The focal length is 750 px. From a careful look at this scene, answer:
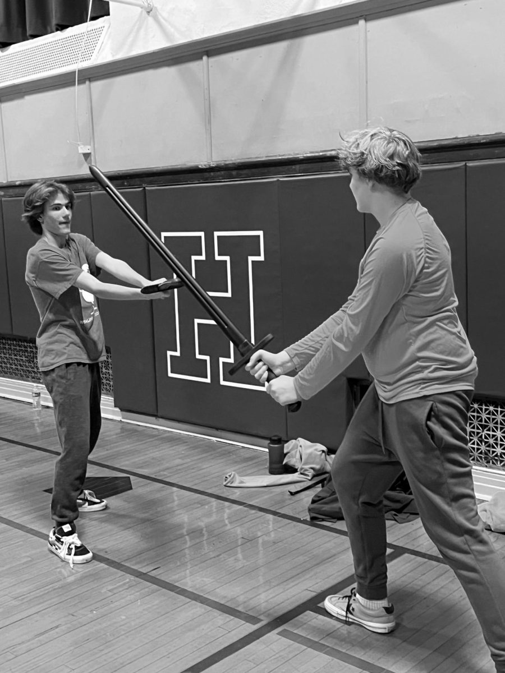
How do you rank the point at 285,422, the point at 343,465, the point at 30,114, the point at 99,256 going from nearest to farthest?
the point at 343,465 → the point at 99,256 → the point at 285,422 → the point at 30,114

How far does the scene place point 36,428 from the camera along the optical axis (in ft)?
18.0

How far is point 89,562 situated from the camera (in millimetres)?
3250

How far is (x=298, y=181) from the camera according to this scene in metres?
4.26

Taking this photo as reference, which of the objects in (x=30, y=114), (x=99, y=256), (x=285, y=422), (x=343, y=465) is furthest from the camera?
(x=30, y=114)

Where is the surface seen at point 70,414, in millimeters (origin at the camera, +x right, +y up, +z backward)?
(-790, -340, -3270)

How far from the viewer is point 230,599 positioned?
2.87 m

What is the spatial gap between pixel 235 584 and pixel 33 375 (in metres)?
3.97

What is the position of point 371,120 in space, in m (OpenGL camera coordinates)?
(0.63, 1.14, -3.97)

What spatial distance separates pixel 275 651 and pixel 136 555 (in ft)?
3.33

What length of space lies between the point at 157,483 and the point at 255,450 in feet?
2.52

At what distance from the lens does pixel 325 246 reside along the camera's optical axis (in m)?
4.20

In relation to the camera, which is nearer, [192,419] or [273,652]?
[273,652]

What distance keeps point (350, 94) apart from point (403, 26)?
439mm

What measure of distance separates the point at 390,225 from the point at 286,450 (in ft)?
7.96

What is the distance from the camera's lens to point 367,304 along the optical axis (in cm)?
215

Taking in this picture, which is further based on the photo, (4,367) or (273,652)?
(4,367)

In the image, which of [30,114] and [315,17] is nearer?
[315,17]

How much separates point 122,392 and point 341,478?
3.34 metres

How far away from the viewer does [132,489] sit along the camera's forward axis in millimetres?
4145

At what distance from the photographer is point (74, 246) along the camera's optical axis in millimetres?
3449

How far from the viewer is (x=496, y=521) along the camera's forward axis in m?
3.39

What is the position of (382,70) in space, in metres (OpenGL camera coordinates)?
(0.67, 1.38, -3.89)
